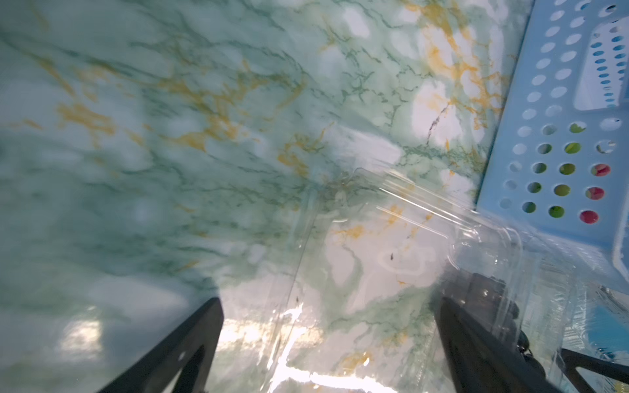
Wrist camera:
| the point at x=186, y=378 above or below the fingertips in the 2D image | below |
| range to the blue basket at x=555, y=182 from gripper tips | 18.7 centimeters |
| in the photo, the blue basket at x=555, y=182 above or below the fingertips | above |
